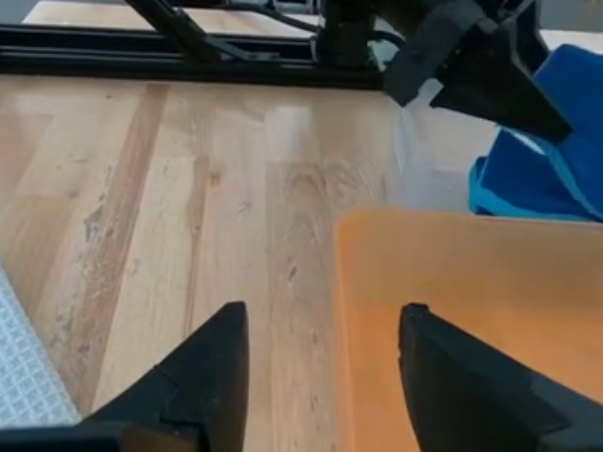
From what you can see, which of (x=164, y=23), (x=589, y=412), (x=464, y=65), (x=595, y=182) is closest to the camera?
(x=589, y=412)

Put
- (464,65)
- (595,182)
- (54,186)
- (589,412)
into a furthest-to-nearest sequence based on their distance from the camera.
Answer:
(54,186)
(595,182)
(464,65)
(589,412)

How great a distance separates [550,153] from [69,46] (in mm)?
455

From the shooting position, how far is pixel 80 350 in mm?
289

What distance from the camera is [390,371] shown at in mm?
298

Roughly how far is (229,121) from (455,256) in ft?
0.804

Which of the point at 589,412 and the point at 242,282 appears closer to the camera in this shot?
the point at 589,412

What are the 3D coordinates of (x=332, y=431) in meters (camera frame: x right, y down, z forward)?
(0.015, 0.105, 0.269)

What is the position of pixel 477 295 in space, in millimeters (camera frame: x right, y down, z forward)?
(110, 43, 335)

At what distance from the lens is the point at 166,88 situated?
50.4 centimetres

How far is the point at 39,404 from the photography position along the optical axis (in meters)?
0.242

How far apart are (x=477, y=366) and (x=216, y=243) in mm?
295

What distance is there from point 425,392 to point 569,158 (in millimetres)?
289

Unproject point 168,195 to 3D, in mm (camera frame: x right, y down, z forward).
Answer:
(-99, -22, 391)

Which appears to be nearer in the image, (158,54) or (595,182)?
(595,182)

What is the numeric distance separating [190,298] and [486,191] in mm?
202

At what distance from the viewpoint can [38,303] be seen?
309 millimetres

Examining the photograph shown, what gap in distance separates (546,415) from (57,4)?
699 millimetres

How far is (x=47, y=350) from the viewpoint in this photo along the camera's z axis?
286 mm

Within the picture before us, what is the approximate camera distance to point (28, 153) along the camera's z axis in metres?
0.411

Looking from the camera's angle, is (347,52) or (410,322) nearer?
(410,322)

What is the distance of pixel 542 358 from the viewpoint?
1.028ft

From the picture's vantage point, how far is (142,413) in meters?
0.061
